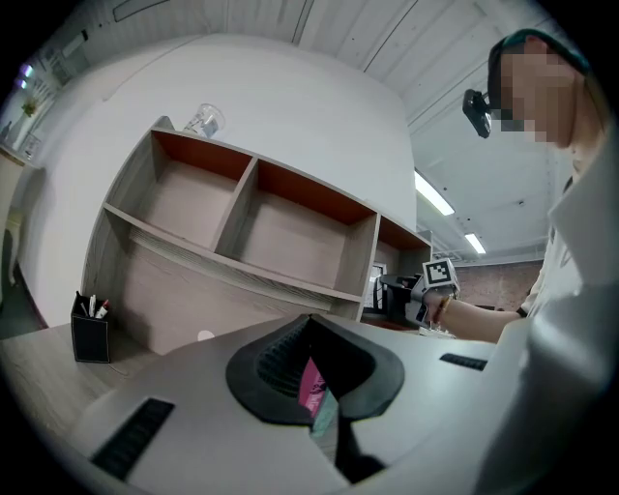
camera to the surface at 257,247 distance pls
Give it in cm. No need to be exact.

36 centimetres.

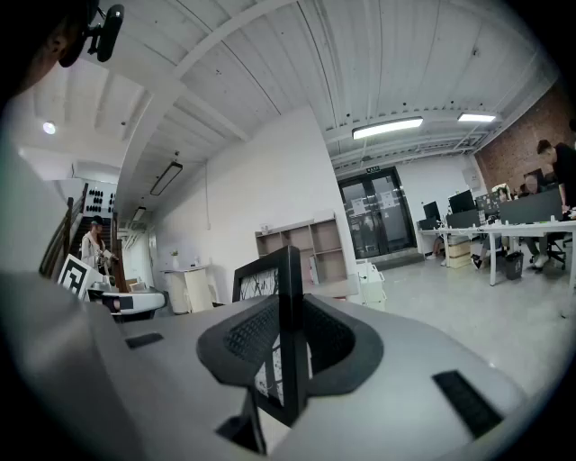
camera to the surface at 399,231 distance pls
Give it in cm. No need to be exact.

317 centimetres.

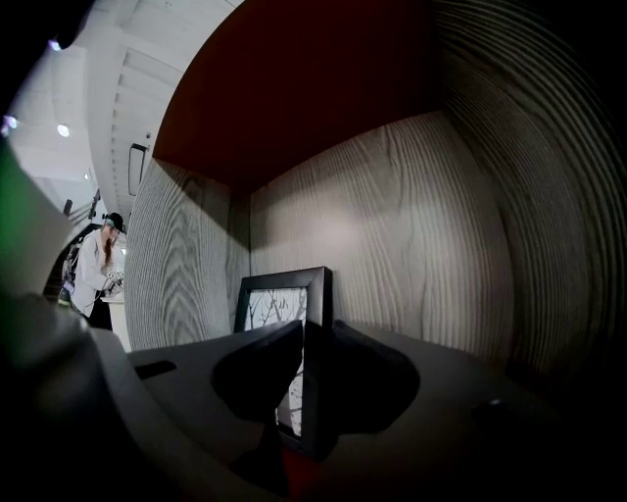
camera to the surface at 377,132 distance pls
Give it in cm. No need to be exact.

11 centimetres.

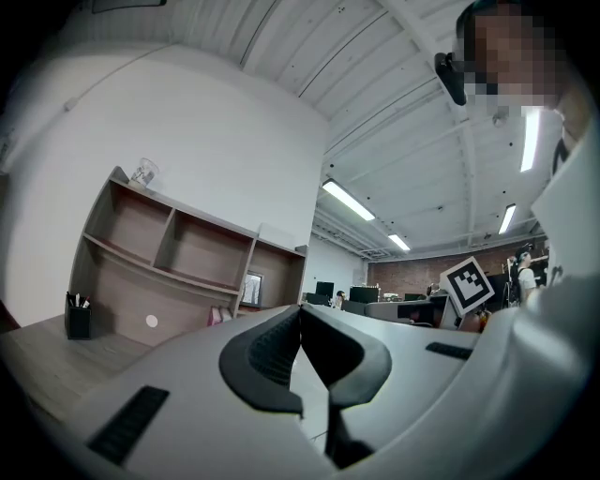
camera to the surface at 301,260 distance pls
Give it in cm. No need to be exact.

65 centimetres.

